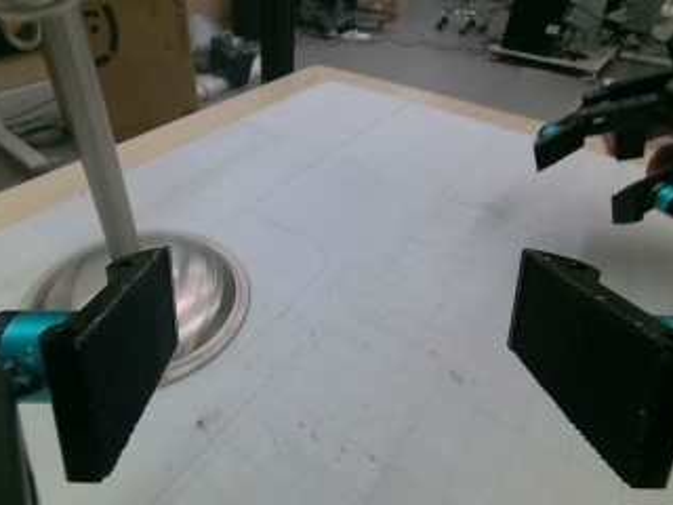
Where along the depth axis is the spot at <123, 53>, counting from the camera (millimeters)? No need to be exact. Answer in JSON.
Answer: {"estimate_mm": 1644}
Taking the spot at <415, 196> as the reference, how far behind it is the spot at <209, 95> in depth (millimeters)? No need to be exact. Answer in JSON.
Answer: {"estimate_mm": 1828}
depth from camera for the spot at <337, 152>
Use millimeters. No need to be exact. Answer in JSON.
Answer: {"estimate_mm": 483}
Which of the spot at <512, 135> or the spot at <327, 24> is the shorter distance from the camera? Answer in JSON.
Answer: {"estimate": "spot at <512, 135>"}
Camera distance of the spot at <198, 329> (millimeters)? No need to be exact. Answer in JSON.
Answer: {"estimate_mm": 273}
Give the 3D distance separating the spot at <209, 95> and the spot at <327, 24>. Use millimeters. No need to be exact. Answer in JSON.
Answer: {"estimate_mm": 1497}
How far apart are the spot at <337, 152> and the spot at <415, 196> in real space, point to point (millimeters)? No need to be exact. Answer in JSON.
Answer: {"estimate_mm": 105}
